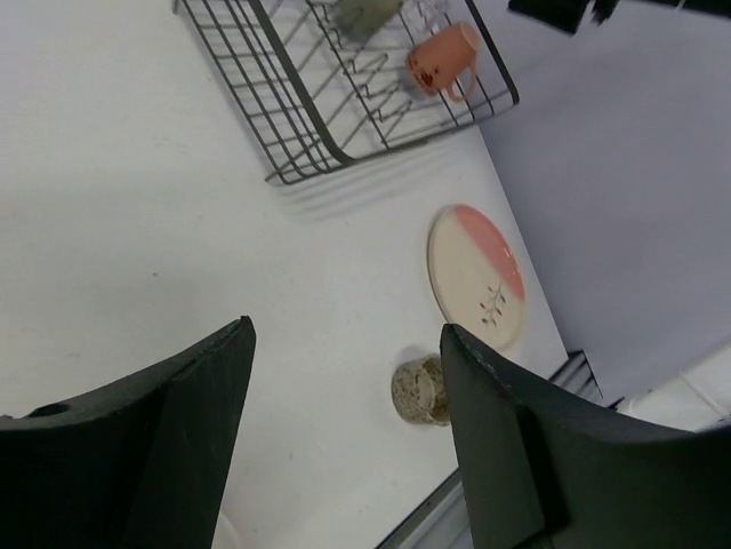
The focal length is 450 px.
Is the point at (434, 373) less than 400 millimeters out from the lens? no
Camera-wise, the point at (592, 148) or the point at (342, 125), which is closer? point at (342, 125)
Measure how far the point at (592, 148) and the point at (350, 340) are from each other. Measure in mm. Leave out the unit. 523
